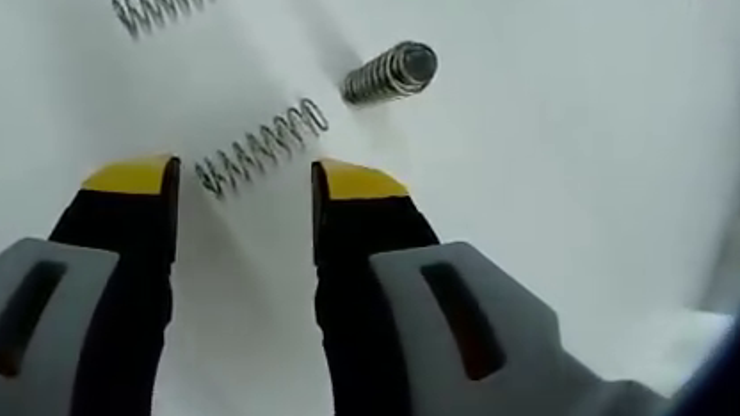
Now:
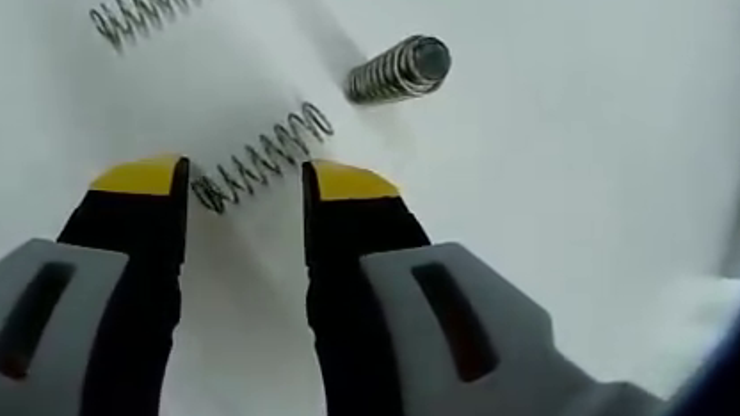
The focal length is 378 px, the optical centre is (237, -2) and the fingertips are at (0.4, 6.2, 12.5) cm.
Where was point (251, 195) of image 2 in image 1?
[247, 181]
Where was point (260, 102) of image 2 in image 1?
[262, 96]
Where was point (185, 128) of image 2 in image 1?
[190, 118]
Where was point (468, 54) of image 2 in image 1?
[459, 61]
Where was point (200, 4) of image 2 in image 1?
[214, 1]
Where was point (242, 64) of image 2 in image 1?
[248, 61]
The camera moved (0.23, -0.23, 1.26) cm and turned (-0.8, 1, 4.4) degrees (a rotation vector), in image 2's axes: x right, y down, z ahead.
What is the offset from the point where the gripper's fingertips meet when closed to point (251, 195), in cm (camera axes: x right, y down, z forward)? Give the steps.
Same point in image 1: (247, 181)
Lens distortion: too large to triangulate
Depth ≈ 12.3 cm
Right of the camera ≈ 0.5 cm
Down from the camera ≈ 7.1 cm
From the fingertips = (right, down, depth) - fingertips = (0.5, 7.1, 12.3) - (0.4, 6.2, 12.5) = (0.1, 0.9, -0.2) cm
Between the fingers? yes
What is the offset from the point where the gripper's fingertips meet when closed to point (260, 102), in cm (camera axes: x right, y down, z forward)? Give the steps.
Same point in image 1: (262, 96)
Lens distortion: small
Without the rotation = (262, 96) rotated by (0.8, -1, -4.4) degrees = (263, 88)
Shift in y = 88 - 102 = -14 px
Pixels from centre = 88 - (-2) = 90 px
Depth = (focal length × move down - pixels from centre × move ahead) / shift = (378 × (-0.23) - 90 × 1.26) / (-14) = (-86.94 - 113.4) / (-14) = -200.34 / (-14) = 14.3 cm
Right of the camera = (x - centre x) × depth / focal length = (260 - 237) × 14.3 / 378 = 0.9 cm
Down from the camera = (y - centre y) × depth / focal length = (102 - (-2)) × 14.3 / 378 = 3.9 cm
From the fingertips = (right, down, depth) - fingertips = (0.9, 3.9, 14.3) - (0.4, 6.2, 12.5) = (0.5, -2.3, 1.8) cm
Between the fingers? no
